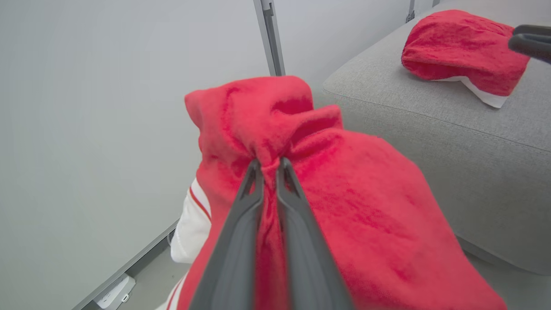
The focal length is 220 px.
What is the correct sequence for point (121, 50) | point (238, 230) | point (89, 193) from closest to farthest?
point (238, 230), point (121, 50), point (89, 193)

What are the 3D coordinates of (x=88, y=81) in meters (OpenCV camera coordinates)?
(-0.350, -0.137, 0.397)

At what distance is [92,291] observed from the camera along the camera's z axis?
539mm

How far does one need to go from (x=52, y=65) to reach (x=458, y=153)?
2.250 feet

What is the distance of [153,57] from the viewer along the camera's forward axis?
1.505 ft

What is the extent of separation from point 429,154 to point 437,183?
57mm

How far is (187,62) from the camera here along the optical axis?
513mm

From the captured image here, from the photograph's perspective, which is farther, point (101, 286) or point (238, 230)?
point (101, 286)

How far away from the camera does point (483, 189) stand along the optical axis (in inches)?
13.06

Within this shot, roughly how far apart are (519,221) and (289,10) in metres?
0.729

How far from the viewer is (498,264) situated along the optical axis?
15.22 inches

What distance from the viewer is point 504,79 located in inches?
11.53

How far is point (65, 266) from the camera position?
47.6cm

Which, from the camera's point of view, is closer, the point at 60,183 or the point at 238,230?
the point at 238,230

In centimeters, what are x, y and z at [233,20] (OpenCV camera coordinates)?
(-10.9, -34.7, 55.6)

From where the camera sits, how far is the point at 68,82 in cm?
37.8

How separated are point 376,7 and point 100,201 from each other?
4.242ft

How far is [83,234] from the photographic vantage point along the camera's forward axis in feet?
1.577

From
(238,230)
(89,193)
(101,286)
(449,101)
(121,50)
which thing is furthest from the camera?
(101,286)

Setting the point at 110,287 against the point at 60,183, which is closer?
the point at 60,183

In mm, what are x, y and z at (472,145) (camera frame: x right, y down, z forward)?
(299, -15, 325)

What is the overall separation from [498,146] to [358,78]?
0.902ft

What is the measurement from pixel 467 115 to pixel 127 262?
32.22 inches
